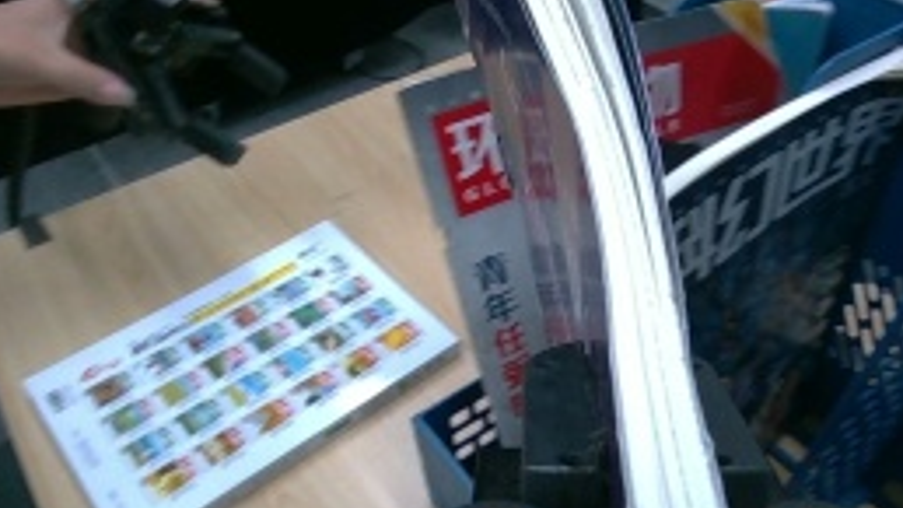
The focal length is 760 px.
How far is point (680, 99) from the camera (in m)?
0.385
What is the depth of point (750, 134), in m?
0.298
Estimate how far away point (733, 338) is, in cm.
38.0
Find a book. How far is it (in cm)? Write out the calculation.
Position in the image: (194, 401)
Opposite edges: (76, 473), (385, 274)
Size in pixels = √((385 − 76)² + (473 − 274)²) = 368 px
True size ≈ 25.5 cm
Distance = focal length × true size ÷ size in pixels = 760 × 25.5 ÷ 368 = 52.7 cm
